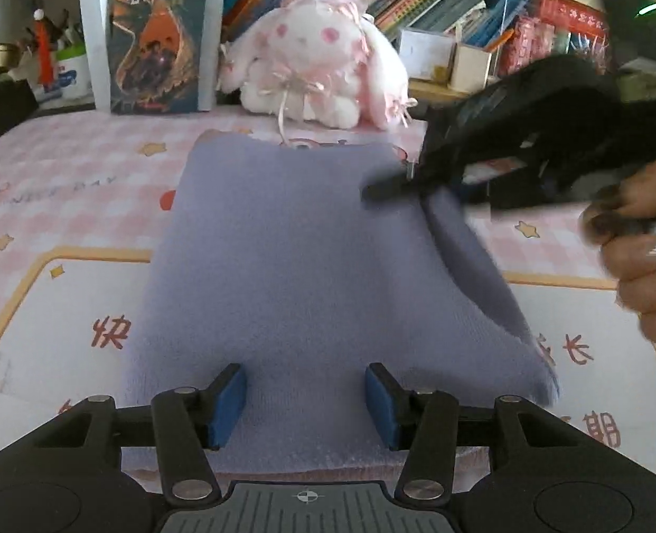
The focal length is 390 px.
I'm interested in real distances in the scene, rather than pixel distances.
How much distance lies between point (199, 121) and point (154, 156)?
0.339ft

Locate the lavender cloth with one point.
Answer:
(298, 258)

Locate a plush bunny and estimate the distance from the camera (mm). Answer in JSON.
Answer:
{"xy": [314, 57], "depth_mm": 411}

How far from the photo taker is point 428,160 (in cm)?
17.4

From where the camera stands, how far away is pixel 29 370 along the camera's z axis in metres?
0.185

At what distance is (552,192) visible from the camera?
0.152 metres

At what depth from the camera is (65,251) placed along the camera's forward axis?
0.874ft

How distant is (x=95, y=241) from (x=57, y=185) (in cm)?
13.8

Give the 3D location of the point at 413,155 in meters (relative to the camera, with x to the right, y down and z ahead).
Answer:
(0.097, -0.125, 0.427)

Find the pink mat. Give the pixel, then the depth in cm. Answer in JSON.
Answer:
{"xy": [44, 189], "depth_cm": 33.7}

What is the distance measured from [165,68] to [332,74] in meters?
0.226

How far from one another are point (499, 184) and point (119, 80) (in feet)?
1.758

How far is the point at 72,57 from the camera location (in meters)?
0.510

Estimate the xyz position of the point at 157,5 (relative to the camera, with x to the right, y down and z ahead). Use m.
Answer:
(-0.223, -0.355, 0.409)

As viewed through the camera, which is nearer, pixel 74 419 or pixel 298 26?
pixel 74 419

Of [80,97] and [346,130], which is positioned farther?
[80,97]

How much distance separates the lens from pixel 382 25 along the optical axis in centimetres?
51.2

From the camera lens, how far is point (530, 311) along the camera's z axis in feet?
0.843

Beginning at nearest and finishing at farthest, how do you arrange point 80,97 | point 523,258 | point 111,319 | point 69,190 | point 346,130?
point 111,319
point 523,258
point 69,190
point 346,130
point 80,97

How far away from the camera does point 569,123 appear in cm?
12.0
